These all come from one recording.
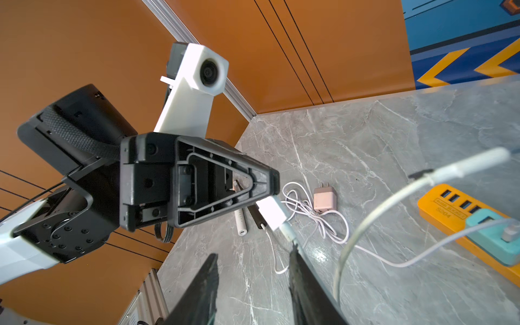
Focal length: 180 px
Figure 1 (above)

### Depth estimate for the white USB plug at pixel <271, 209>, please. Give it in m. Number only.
0.119

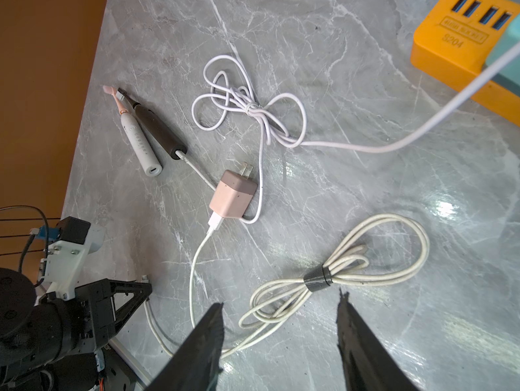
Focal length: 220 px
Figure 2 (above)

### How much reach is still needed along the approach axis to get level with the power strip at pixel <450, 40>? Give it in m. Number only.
0.139

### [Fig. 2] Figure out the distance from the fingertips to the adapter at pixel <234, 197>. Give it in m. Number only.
0.166

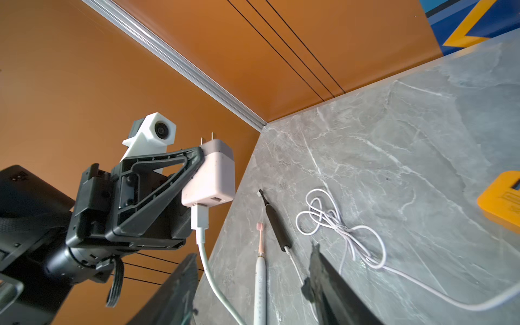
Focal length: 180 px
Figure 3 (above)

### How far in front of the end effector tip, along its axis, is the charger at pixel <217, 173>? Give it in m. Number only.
0.056

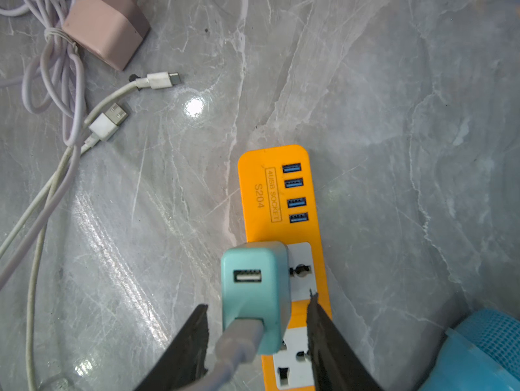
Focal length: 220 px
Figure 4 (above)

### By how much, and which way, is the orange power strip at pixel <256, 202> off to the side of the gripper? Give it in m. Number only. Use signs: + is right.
-0.002

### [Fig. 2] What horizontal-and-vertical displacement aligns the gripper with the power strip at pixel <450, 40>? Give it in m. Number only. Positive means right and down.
(0.129, -0.107)

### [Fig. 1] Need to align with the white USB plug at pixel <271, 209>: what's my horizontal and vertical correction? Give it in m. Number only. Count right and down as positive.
(0.010, -0.007)

